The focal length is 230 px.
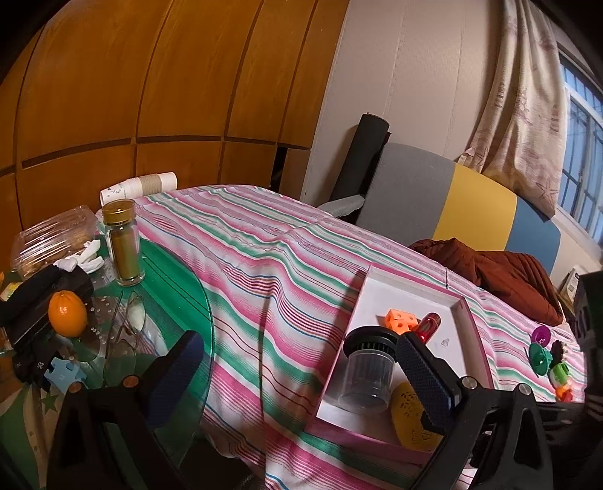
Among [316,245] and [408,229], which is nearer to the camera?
[316,245]

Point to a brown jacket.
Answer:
(501, 275)

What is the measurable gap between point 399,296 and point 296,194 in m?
1.265

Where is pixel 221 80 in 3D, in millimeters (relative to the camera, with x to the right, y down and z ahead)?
(-284, -673, 615)

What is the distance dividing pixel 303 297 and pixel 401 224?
0.887 meters

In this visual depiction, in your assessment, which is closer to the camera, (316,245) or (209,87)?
(316,245)

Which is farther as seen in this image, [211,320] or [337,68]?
[337,68]

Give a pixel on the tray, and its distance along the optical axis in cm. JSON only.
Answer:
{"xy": [407, 297], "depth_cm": 35.0}

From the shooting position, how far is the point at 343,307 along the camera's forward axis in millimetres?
304

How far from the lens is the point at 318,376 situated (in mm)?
196

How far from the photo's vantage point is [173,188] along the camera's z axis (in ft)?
2.011

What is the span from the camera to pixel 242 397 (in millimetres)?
166

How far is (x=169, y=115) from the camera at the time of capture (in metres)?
0.536

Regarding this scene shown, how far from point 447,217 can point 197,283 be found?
105.7 centimetres

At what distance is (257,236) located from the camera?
440 millimetres

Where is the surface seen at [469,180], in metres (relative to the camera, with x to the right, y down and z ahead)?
(0.813, -0.397, 0.832)

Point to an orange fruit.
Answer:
(67, 314)

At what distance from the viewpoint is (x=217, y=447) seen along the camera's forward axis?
130 mm

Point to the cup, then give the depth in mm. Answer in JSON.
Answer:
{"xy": [368, 369], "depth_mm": 163}

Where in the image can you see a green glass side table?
(170, 279)

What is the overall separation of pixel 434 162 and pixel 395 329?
3.377ft

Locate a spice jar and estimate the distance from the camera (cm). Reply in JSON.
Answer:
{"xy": [123, 243], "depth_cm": 21.3}

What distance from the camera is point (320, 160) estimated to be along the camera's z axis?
142.6 centimetres
